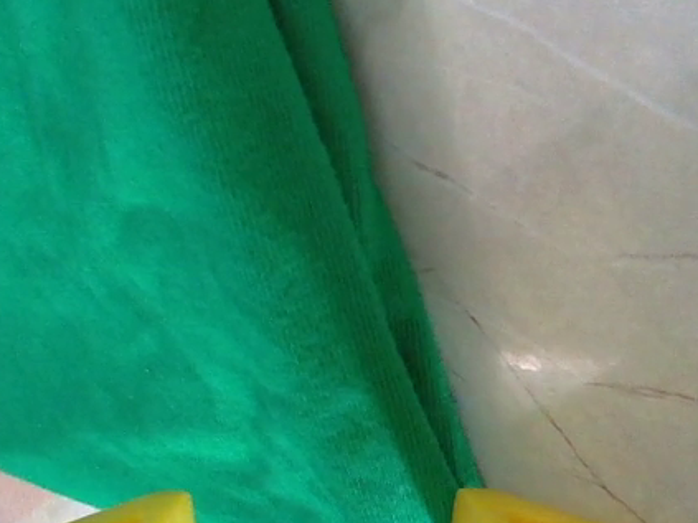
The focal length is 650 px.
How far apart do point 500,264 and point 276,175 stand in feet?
0.099

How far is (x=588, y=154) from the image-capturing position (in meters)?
0.069

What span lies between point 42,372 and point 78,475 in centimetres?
3.0

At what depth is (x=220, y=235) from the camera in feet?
0.297

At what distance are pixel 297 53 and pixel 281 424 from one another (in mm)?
56

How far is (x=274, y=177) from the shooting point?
83 mm

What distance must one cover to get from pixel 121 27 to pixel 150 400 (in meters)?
0.071

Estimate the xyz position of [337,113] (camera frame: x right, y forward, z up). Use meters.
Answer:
(-0.002, 0.081, 0.018)

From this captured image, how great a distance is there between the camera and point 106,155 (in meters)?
0.100

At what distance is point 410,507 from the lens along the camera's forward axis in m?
0.095

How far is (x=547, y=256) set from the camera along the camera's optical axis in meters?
0.076

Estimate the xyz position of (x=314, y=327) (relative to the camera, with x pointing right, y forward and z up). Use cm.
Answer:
(-0.5, 8.9, -0.9)

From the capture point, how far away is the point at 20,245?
0.435ft

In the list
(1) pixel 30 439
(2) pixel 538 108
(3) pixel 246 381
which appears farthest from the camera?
(1) pixel 30 439

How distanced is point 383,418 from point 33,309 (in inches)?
3.55

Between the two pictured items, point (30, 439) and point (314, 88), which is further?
point (30, 439)

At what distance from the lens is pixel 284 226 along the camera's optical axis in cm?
8.4

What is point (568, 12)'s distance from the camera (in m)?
0.064

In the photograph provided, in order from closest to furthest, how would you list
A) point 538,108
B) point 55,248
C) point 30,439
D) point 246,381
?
point 538,108 → point 246,381 → point 55,248 → point 30,439

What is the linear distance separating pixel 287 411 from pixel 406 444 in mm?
19

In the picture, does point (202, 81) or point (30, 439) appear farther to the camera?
point (30, 439)

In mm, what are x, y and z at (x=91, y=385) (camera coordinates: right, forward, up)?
(-56, 136, -27)
